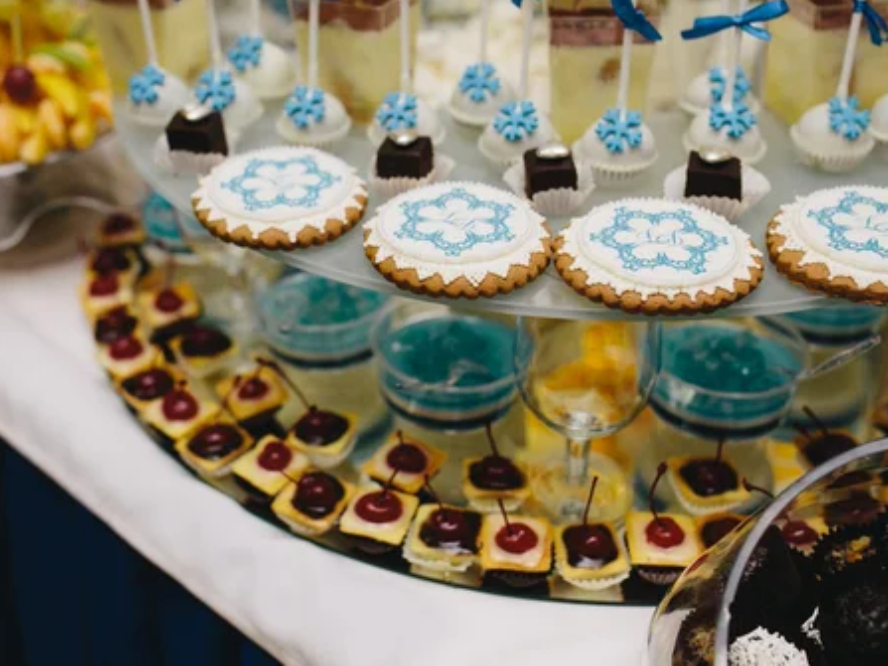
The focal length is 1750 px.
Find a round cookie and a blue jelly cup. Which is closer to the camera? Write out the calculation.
Round cookie: pixel (658, 257), depth ≈ 73.8 cm
Blue jelly cup: pixel (722, 374), depth ≈ 85.1 cm
Comparison: 73.8 < 85.1
Closer to the camera: round cookie
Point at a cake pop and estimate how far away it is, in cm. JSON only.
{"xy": [624, 126], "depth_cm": 80.3}
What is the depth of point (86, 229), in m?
1.05
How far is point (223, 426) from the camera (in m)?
0.85
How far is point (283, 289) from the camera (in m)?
0.94
